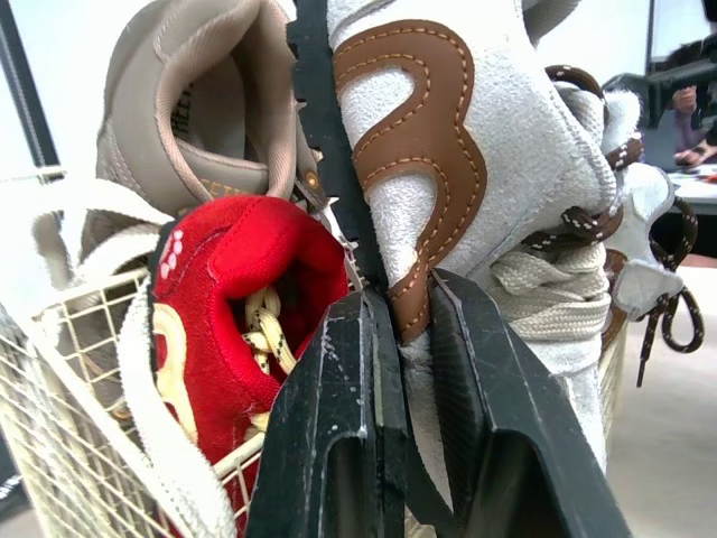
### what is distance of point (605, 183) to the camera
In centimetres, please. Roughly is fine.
9 centimetres.

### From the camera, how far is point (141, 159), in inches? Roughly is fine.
6 inches.

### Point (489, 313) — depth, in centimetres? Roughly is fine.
7 centimetres.

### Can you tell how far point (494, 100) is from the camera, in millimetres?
85 millimetres.

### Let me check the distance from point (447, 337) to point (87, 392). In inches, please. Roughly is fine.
4 inches.

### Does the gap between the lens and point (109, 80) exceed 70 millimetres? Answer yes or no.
Yes.

